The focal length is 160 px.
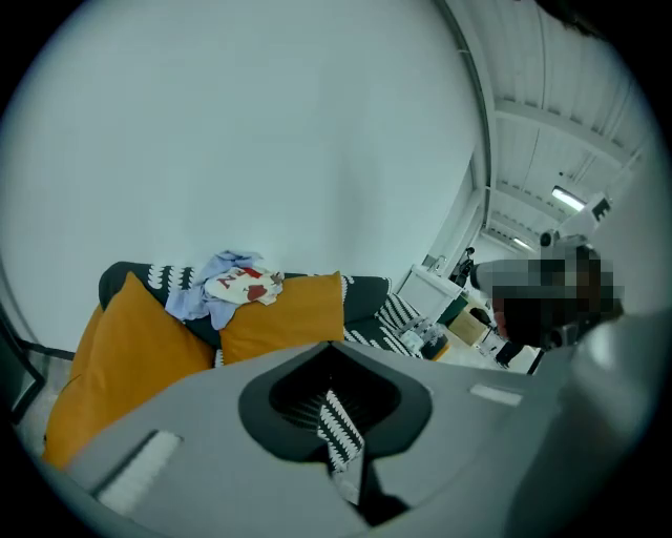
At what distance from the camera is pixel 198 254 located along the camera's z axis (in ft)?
1.330

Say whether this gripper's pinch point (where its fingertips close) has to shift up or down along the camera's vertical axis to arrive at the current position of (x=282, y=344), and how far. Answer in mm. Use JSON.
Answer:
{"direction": "down", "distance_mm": 178}

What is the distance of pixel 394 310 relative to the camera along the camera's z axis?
45.32 inches

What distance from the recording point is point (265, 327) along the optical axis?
0.409m

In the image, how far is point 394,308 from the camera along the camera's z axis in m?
1.160

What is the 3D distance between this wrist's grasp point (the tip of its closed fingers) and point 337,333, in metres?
0.577

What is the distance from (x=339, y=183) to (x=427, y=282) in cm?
128.8

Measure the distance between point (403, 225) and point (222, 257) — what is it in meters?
1.017

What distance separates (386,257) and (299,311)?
77.8 cm

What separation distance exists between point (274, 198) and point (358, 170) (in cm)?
36.2

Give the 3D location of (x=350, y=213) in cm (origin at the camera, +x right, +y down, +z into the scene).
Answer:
(6.6, -24.4, 68.7)

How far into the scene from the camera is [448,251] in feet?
8.659

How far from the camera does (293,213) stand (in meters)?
0.536

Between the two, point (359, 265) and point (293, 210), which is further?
point (359, 265)

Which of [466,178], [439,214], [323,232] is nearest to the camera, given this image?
[323,232]

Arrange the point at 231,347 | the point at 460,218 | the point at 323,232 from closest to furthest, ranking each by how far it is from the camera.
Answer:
the point at 231,347 → the point at 323,232 → the point at 460,218

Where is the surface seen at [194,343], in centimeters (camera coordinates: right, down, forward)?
(-42.4, 22.6, 35.8)

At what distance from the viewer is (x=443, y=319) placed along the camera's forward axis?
2364 mm

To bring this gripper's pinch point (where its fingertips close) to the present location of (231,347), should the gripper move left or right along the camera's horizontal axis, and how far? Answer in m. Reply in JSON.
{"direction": "left", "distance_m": 0.293}

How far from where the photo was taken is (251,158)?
1.200 ft

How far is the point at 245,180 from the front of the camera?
0.389m

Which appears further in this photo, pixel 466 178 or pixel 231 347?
pixel 466 178

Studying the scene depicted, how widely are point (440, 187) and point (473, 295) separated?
8.920ft

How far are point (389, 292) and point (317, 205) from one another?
3.000ft

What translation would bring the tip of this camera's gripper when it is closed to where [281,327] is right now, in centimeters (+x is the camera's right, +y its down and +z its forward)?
(-16.7, 12.3, 33.3)

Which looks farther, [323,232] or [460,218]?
[460,218]

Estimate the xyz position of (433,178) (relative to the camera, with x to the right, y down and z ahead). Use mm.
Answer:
(692, -640, 930)
